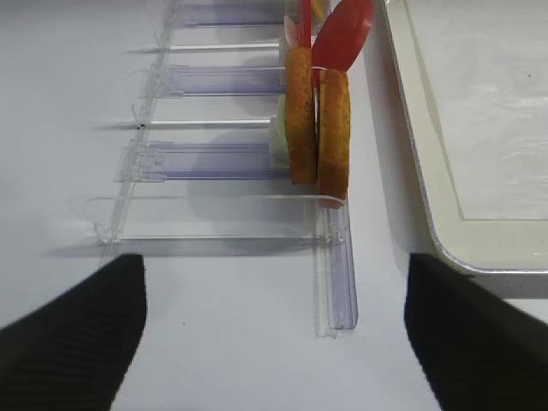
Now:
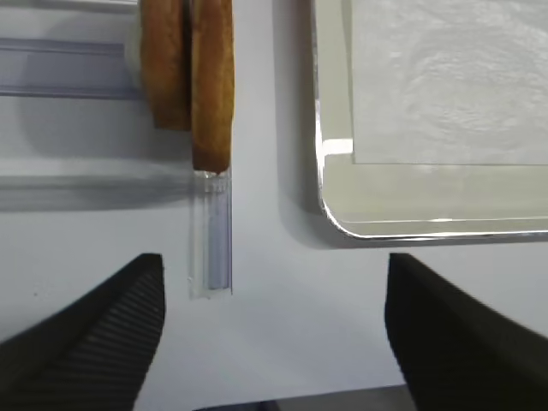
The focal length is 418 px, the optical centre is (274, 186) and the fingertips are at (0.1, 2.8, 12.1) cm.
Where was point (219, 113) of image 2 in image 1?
[340, 132]
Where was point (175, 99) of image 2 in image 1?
[307, 134]
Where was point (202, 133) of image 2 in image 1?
[328, 150]
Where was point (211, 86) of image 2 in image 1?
[334, 112]
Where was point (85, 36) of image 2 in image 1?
[238, 142]
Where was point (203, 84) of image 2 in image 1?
[328, 113]
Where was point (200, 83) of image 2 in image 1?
[326, 112]
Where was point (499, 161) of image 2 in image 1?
out of view
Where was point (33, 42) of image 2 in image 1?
[202, 147]
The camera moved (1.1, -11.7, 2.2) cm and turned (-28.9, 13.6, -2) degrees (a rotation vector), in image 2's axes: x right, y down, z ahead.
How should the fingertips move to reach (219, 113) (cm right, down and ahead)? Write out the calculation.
Match in image 1: (340, 132)
Lens distortion: small
Without the rotation = (340, 132) rotated by (28.9, -13.6, 2) degrees = (248, -118)
Disparity in y = -118 - 113 = -231 px
Pixels from centre = -118 - 186 = -304 px
Depth = (focal length * move down - pixels from centre * move ahead) / disparity = (418 * (-11.7) - (-304) * 2.2) / (-231) = (-4890.6 - (-668.8)) / (-231) = -4221.8 / (-231) = 18.3 cm
Right of the camera = (x - centre x) * depth / focal length = (219 - 274) * 18.3 / 418 = -2.4 cm
Down from the camera = (y - centre y) * depth / focal length = (113 - 186) * 18.3 / 418 = -3.2 cm
Offset = (right, down, depth) - fingertips = (-2.4, -3.2, 18.3) - (0.1, 2.8, 12.1) = (-2.5, -6.0, 6.2) cm
Would closing now pinch that exact spot? no
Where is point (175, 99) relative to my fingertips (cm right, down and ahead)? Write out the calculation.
Match in image 1: (307, 134)
Lens distortion: small
Without the rotation = (307, 134) rotated by (28.9, -13.6, 2) degrees = (208, -121)
Disparity in y = -121 - 99 = -220 px
Pixels from centre = -121 - 186 = -307 px
Depth = (focal length * move down - pixels from centre * move ahead) / disparity = (418 * (-11.7) - (-307) * 2.2) / (-220) = (-4890.6 - (-675.4)) / (-220) = -4215.2 / (-220) = 19.2 cm
Right of the camera = (x - centre x) * depth / focal length = (175 - 274) * 19.2 / 418 = -4.5 cm
Down from the camera = (y - centre y) * depth / focal length = (99 - 186) * 19.2 / 418 = -4.0 cm
Offset = (right, down, depth) - fingertips = (-4.5, -4.0, 19.2) - (0.1, 2.8, 12.1) = (-4.6, -6.8, 7.1) cm
Would closing now pinch that exact spot? no
